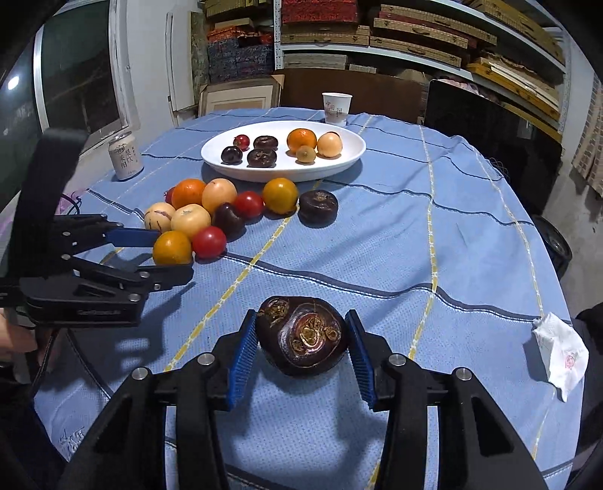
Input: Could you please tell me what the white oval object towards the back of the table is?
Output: It is a plate with several round, fruit-like items on it.
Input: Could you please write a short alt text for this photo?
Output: A gripper holds a dark, round object in front of a table with colourful round produce.
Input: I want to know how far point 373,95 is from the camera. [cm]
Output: about 104.3 cm
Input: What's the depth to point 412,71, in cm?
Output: about 90.2 cm
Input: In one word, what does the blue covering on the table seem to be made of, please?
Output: Fabric
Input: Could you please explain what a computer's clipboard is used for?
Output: It temporarily holds text, images or files that you have copied or cut so you can paste them elsewhere.
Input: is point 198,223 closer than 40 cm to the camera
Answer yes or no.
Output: yes
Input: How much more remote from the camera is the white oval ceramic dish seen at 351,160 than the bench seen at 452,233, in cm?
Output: about 4.3 cm
